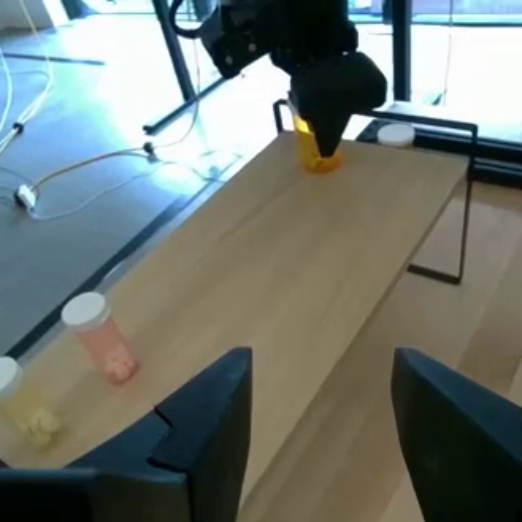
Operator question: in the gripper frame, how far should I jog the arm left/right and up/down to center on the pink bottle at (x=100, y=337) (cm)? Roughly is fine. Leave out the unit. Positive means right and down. (-12, 8)
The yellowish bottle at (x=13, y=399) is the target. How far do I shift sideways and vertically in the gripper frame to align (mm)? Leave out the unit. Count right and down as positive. (-155, 98)
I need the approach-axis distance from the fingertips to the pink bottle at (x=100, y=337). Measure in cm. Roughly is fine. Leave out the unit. 19
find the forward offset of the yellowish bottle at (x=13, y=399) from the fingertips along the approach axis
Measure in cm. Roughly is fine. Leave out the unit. 15
